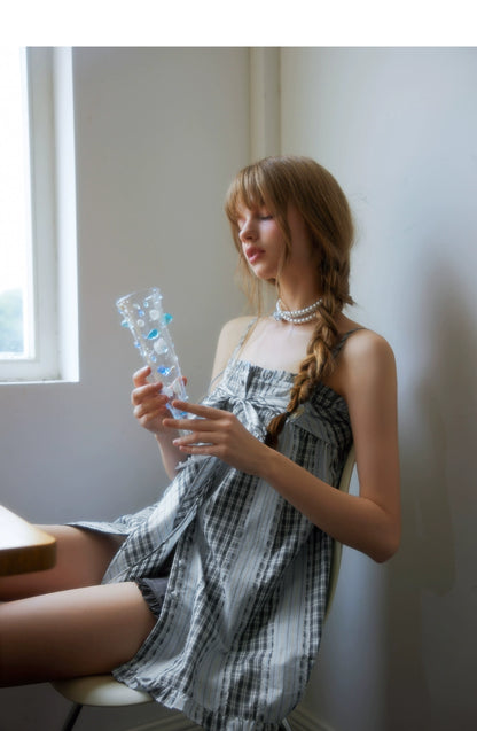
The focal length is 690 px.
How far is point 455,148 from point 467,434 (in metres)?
0.53

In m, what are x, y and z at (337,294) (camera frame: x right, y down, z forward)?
(0.19, -0.14, 1.31)

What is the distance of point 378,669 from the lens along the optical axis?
148 centimetres

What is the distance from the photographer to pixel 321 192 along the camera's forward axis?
1.29 m

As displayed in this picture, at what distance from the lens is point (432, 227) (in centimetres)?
135

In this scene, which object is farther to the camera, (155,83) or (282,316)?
(155,83)

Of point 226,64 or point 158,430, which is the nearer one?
point 158,430

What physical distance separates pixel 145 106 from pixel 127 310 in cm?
81

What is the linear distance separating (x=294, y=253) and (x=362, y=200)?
323 millimetres

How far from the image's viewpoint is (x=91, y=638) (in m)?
1.01

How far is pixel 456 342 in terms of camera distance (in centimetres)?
129

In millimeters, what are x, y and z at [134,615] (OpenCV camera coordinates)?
(-160, 386, 1059)

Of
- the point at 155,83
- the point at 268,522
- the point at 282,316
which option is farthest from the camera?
the point at 155,83

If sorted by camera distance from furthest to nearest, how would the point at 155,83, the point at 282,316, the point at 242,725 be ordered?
the point at 155,83 → the point at 282,316 → the point at 242,725

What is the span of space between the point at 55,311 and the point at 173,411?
721mm

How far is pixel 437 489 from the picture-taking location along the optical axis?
1.34 metres

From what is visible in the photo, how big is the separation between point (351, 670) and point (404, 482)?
1.55 feet

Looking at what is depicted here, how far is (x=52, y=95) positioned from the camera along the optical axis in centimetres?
166

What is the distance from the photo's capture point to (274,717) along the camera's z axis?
99cm

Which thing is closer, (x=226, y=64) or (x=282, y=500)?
(x=282, y=500)

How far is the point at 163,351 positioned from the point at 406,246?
24.0 inches

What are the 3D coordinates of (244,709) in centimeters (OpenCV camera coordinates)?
(1, 49, 99)

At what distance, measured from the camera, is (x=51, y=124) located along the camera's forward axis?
166cm
